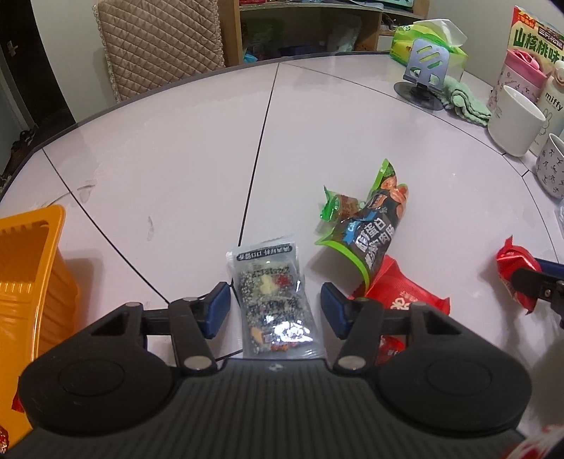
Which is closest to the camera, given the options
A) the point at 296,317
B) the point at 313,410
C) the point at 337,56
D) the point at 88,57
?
the point at 313,410

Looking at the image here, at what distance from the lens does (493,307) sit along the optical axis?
155mm

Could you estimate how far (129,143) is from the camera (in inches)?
10.85

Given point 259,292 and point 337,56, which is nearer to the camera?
point 259,292

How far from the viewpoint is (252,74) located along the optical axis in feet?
1.207

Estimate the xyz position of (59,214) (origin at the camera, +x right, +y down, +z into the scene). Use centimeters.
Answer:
(-14.2, -0.6, 13.0)

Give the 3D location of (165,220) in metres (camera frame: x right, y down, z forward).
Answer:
(-0.093, -0.002, 0.210)

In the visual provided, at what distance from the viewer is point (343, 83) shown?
351mm

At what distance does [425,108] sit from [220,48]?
79.7cm

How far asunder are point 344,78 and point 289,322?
376 millimetres

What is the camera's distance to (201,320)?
0.099 meters

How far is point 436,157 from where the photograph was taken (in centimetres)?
25.5

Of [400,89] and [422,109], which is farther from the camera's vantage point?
[400,89]

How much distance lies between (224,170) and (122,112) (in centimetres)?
23.4

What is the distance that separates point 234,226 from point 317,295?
0.083m

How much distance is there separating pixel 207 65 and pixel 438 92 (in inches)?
32.11

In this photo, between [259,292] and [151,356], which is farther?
[259,292]

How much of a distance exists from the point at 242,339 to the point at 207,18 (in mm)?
985

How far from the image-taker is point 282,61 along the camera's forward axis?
402 millimetres

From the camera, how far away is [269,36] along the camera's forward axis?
1015 mm

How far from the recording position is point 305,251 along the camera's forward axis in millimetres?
192

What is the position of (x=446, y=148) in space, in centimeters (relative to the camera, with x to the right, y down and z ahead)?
(21.3, -9.3, 26.6)

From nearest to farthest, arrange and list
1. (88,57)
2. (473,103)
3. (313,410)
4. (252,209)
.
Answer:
(313,410)
(252,209)
(473,103)
(88,57)
